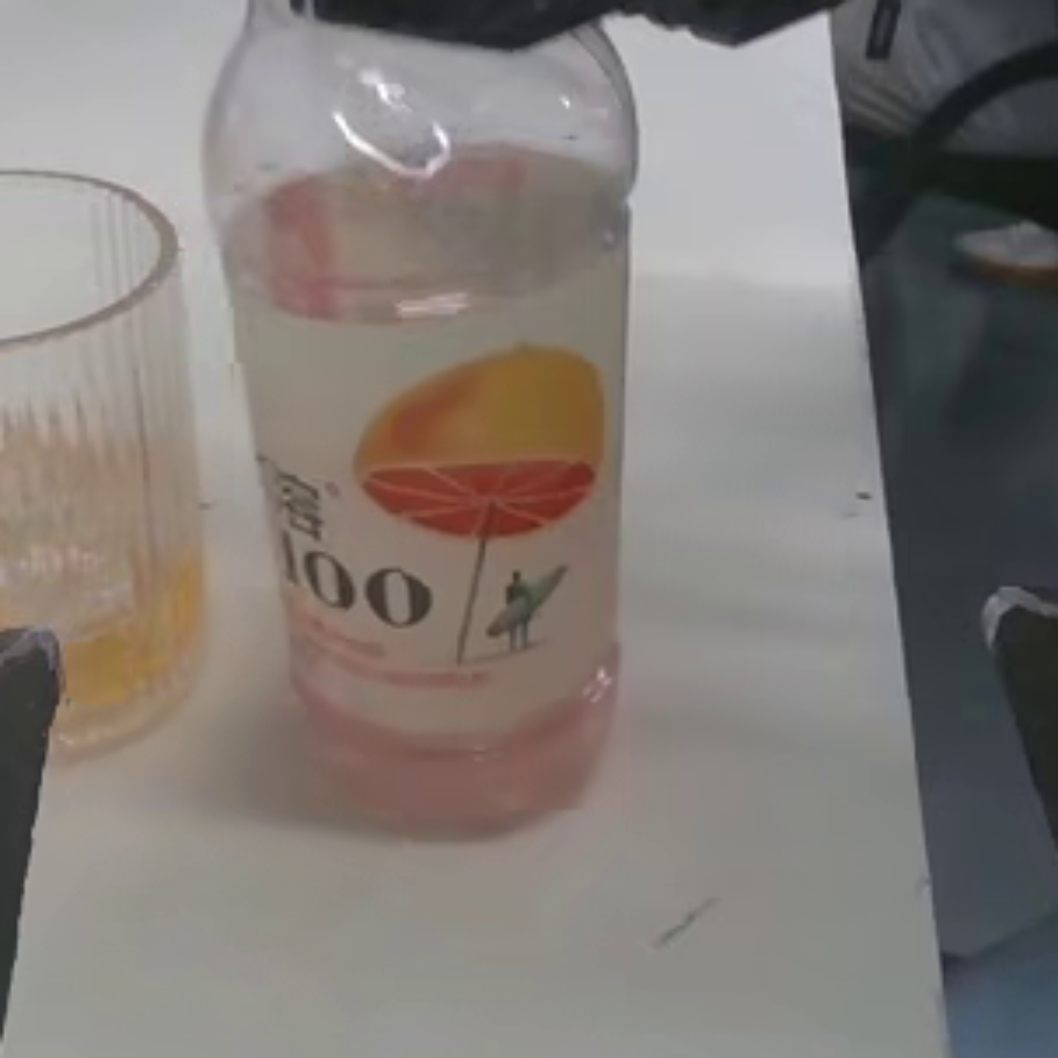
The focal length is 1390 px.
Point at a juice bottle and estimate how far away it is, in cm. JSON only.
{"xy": [413, 197], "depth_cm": 17.8}
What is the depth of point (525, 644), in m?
0.23
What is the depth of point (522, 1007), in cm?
22.4
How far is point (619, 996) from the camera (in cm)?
22.7
